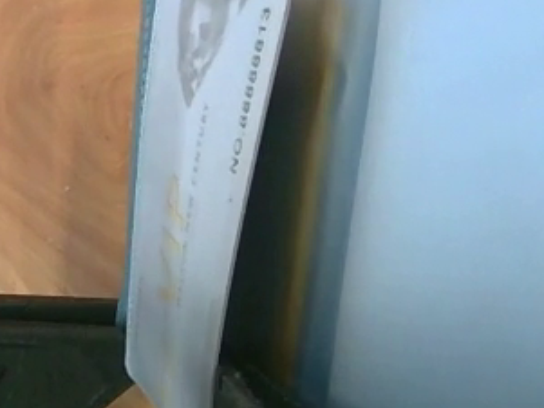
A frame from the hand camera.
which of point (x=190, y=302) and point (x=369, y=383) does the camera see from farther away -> Point (x=190, y=302)
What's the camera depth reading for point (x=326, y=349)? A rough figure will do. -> 11 centimetres
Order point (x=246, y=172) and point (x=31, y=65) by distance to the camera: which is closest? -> Point (x=246, y=172)
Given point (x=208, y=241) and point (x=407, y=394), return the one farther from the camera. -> Point (x=208, y=241)
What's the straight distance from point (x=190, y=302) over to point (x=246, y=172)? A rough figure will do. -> 3 centimetres
